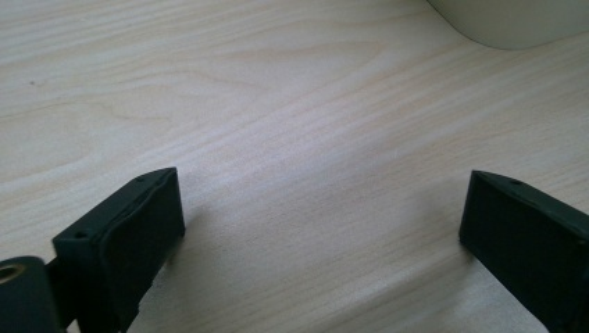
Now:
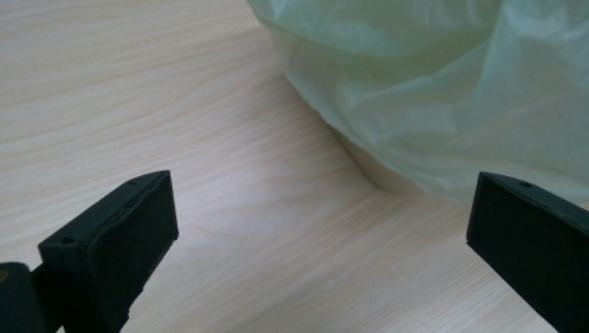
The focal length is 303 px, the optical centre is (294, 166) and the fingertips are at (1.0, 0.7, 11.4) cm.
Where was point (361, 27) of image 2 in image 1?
out of view
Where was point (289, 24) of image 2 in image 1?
out of view
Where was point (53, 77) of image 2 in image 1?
out of view
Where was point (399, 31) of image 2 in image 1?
out of view
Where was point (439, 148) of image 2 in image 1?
out of view
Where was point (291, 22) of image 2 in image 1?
out of view
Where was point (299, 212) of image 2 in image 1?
[348, 62]
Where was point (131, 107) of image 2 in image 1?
out of view
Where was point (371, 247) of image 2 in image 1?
[459, 112]
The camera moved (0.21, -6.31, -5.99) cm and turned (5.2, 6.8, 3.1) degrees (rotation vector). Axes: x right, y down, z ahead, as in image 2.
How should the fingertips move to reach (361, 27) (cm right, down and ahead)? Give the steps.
Match in image 1: out of view, so can't triangulate
Depth ~ 13.7 cm
Right of the camera = (x - centre x) * depth / focal length = (361 - 294) * 13.7 / 303 = 3.0 cm
Down from the camera = (y - centre y) * depth / focal length = (27 - 166) * 13.7 / 303 = -6.3 cm
From the fingertips = (right, down, depth) - fingertips = (3.0, -6.3, 13.7) - (1.0, 0.7, 11.4) = (2.0, -7.0, 2.3) cm
Between the fingers? no
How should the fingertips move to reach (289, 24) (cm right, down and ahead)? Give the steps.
Match in image 1: out of view, so can't triangulate
Depth ~ 15.5 cm
Right of the camera = (x - centre x) * depth / focal length = (289 - 294) * 15.5 / 303 = -0.3 cm
Down from the camera = (y - centre y) * depth / focal length = (24 - 166) * 15.5 / 303 = -7.3 cm
From the fingertips = (right, down, depth) - fingertips = (-0.3, -7.3, 15.5) - (1.0, 0.7, 11.4) = (-1.3, -8.0, 4.1) cm
Between the fingers? no
